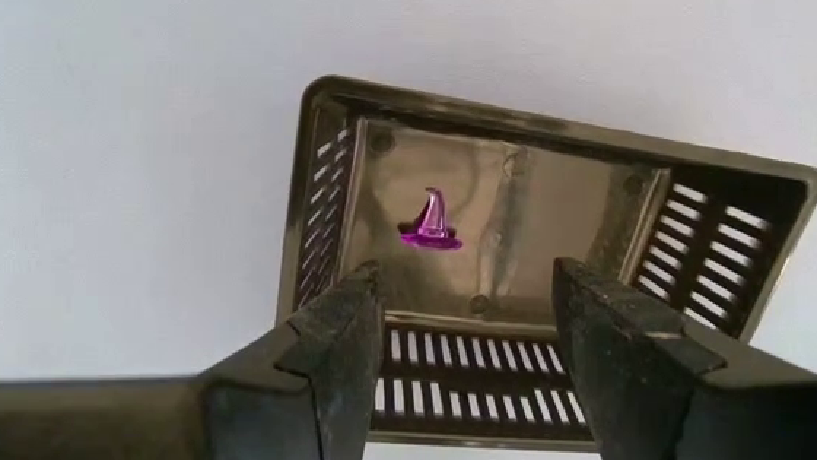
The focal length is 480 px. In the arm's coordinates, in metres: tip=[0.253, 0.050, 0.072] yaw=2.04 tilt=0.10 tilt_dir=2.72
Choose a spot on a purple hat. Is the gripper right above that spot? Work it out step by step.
Purple hat: at (432, 221)
Where the gripper would land: (436, 204)
Offset right in the picture: about -0.002 m
Offset up in the picture: about -0.007 m
Picture right, in the arm's axes = (cos(yaw), sin(yaw)) = (cos(2.04), sin(2.04)) = (-0.452, 0.892)
Picture up, in the arm's axes = (-sin(yaw), cos(yaw)) = (-0.892, -0.452)
Move = offset right * picture right + offset up * picture up = -0.002 * (-0.452, 0.892) + (-0.007) * (-0.892, -0.452) = (0.007, 0.001) m
Target = tip + move = (0.253, 0.050) + (0.007, 0.001) = (0.260, 0.051) m
Distance to move = sqrt(0.007^2 + 0.001^2) = 0.007 m
Lined up (within 0.02 m)? 0.007 < 0.02, so yes
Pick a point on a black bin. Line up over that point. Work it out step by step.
Black bin: at (541, 254)
Where the gripper would land: (436, 204)
Offset right in the picture: about 0.043 m
Offset up in the picture: about -0.023 m
Picture right, in the arm's axes = (cos(yaw), sin(yaw)) = (cos(2.04), sin(2.04)) = (-0.452, 0.892)
Picture up, in the arm's axes = (-sin(yaw), cos(yaw)) = (-0.892, -0.452)
Move = offset right * picture right + offset up * picture up = 0.043 * (-0.452, 0.892) + (-0.023) * (-0.892, -0.452) = (0.001, 0.049) m
Target = tip + move = (0.253, 0.050) + (0.001, 0.049) = (0.254, 0.099) m
Distance to move = sqrt(0.001^2 + 0.049^2) = 0.049 m
Lined up to begin with (within 0.02 m)? 0.049 >= 0.02, so no
